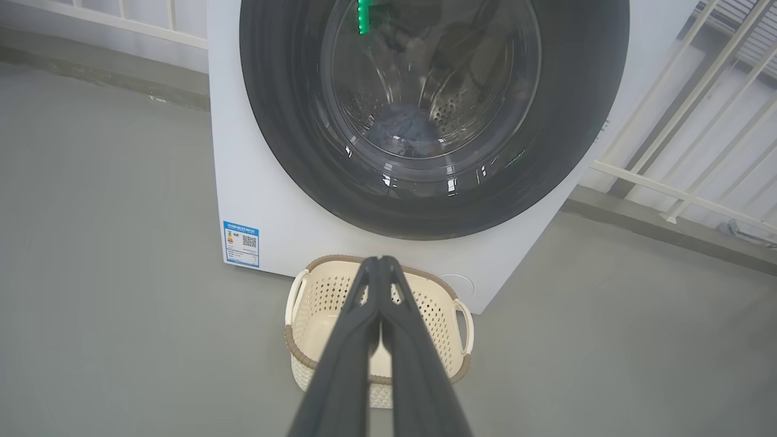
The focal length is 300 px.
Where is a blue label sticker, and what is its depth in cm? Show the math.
Pixel: (241, 235)
Edges: (225, 243), (257, 244)
Apparent span = sqrt((257 - 225)^2 + (244 - 243)^2) = 32 px
Actual span: about 6.4 cm
Distance from the camera = focal length * actual span / apparent span = 300 * 6.4 / 32 = 60.0 cm
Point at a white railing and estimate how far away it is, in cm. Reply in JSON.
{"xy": [168, 35], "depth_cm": 88.9}
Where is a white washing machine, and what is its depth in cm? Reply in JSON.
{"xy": [408, 111], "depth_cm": 45.1}
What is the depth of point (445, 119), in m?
0.452
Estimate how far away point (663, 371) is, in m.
0.680
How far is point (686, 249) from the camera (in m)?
1.196
